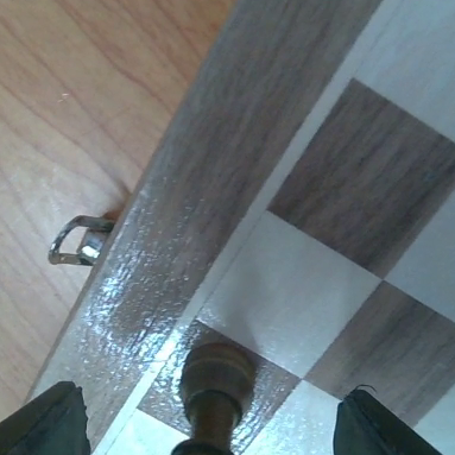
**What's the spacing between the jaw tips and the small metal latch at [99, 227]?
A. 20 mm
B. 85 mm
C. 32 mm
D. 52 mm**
D

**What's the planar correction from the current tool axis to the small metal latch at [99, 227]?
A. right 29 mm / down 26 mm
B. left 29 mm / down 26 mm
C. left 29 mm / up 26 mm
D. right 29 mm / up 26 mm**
C

